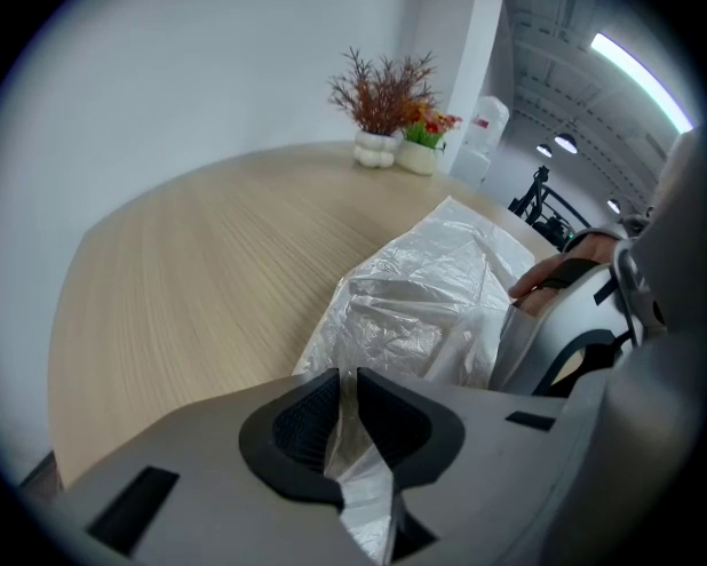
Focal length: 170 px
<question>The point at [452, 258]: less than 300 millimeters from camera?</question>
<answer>yes</answer>
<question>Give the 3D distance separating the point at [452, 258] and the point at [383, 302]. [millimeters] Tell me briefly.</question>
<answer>As the crow flies, the point at [452, 258] to the point at [383, 302] is 123 millimeters.</answer>
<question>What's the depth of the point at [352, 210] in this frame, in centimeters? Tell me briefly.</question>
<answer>The camera sees the point at [352, 210] at a depth of 23.7 centimeters.</answer>
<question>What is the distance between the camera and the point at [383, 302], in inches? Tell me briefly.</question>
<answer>From where the picture was taken, the point at [383, 302] is about 5.8 inches away.</answer>
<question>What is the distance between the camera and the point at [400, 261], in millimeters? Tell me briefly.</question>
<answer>The point at [400, 261] appears at a camera distance of 183 millimeters.</answer>
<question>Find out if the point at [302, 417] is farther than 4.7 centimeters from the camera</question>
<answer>yes</answer>
